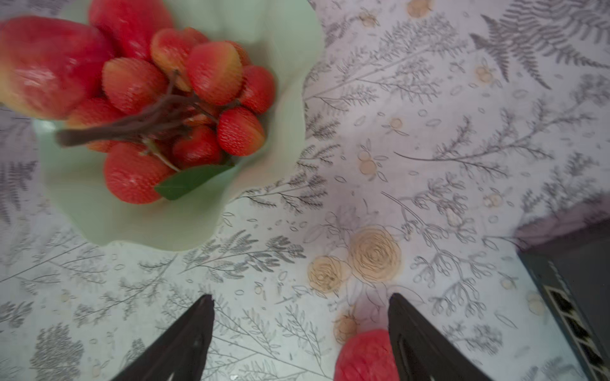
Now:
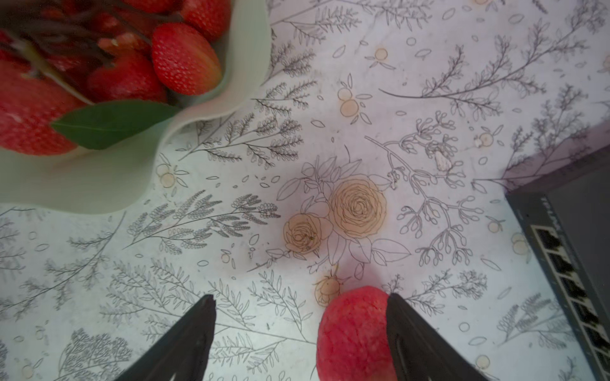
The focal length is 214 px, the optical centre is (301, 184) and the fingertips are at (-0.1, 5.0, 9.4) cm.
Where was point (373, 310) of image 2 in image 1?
[384, 352]
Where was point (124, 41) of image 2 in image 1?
[197, 118]
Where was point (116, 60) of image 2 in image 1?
[192, 133]
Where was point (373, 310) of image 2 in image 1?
[383, 352]
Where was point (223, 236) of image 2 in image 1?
[257, 270]
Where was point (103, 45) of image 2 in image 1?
[185, 125]
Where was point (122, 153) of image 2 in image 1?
[190, 202]
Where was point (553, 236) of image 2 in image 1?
[565, 300]
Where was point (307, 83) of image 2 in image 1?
[332, 145]
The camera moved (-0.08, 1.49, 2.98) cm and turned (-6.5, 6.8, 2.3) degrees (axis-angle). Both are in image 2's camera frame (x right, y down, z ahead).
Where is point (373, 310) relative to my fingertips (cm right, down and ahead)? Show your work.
In image 1: (384, 352)
Lens distortion: small
With the camera's turn undone = (384, 352) rotated by (6.5, -6.8, -2.3) degrees = (356, 308)
Parallax in x = 356 - 373 = -17 px
Pixels from centre = 356 - 301 = 55 px
Depth = (focal length * move right - pixels from centre * move ahead) / parallax = (214 * (-0.08) - 55 * 2.98) / (-17) = (-17.12 - 163.9) / (-17) = -181.02 / (-17) = 10.6 cm
Right of the camera ≈ 3.6 cm
Down from the camera ≈ 5.8 cm
Offset = (right, down, depth) - fingertips = (3.6, 5.8, 10.6) - (-0.1, 5.0, 9.4) = (3.7, 0.8, 1.2) cm
Between the fingers? maybe
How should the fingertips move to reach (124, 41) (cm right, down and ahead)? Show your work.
In image 1: (197, 118)
Lens distortion: small
With the camera's turn undone = (197, 118) rotated by (6.5, -6.8, -2.3) degrees = (154, 90)
Parallax in y = 90 - 41 = 49 px
Pixels from centre = 90 - 184 = -94 px
Depth = (focal length * move down - pixels from centre * move ahead) / parallax = (214 * 1.49 - (-94) * 2.98) / 49 = (318.86 - (-280.12)) / 49 = 598.98 / 49 = 12.2 cm
Right of the camera ≈ -10.1 cm
Down from the camera ≈ -7.7 cm
Offset = (right, down, depth) - fingertips = (-10.1, -7.7, 12.2) - (-0.1, 5.0, 9.4) = (-10.0, -12.7, 2.8) cm
Between the fingers? no
